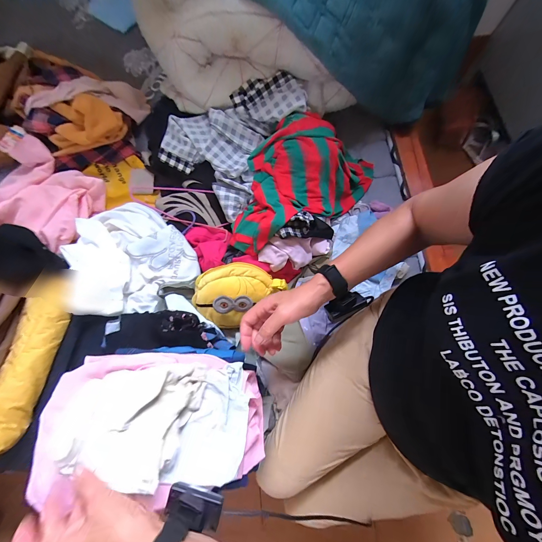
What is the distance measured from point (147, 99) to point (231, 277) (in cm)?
68.6

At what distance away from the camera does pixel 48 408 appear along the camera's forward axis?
14.44 inches

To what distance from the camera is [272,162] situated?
0.576 metres

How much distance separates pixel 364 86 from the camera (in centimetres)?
60.0

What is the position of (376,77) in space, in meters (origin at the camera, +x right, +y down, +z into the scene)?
(0.258, -0.474, 0.577)

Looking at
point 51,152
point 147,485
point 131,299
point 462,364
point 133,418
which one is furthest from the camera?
point 51,152

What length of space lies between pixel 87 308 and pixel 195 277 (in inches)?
8.80

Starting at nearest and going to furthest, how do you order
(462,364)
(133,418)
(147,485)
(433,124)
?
(462,364)
(147,485)
(133,418)
(433,124)

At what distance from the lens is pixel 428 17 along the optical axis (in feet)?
1.740

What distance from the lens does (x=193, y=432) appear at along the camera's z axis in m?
0.368

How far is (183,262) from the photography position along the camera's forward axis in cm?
56.6

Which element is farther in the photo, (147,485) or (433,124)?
(433,124)

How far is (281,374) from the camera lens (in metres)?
0.530

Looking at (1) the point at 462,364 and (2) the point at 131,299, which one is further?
(2) the point at 131,299

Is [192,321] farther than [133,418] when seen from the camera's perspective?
Yes

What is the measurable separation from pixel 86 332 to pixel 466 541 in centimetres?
141.4

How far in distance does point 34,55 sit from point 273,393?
1153 millimetres

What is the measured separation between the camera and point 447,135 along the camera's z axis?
1.203 metres

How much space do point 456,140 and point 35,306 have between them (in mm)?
1790

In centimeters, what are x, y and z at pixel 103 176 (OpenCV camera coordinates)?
(-46.3, -26.2, 65.2)

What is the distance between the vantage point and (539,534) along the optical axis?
6.44 inches

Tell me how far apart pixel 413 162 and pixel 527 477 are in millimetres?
806

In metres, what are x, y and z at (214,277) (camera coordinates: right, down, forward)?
(-0.120, 0.014, 0.497)
